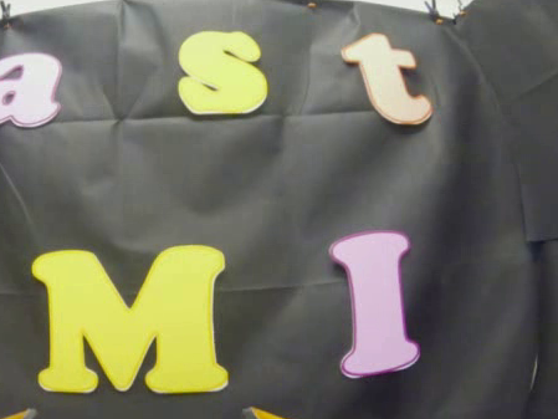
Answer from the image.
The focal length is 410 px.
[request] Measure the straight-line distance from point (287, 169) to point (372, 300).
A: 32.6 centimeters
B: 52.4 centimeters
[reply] A: 32.6 centimeters
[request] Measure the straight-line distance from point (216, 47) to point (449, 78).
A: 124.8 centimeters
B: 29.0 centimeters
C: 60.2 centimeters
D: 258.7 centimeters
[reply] C: 60.2 centimeters
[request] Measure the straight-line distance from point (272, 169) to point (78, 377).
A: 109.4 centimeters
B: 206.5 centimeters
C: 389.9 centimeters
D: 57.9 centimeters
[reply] D: 57.9 centimeters
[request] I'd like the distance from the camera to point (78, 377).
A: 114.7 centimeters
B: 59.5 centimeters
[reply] B: 59.5 centimeters
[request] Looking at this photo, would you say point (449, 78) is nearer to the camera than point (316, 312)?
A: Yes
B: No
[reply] B: No
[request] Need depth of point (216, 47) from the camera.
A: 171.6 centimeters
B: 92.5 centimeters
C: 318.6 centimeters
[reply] B: 92.5 centimeters
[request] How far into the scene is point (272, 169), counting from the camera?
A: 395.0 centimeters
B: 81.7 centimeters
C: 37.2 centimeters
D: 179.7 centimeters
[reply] B: 81.7 centimeters
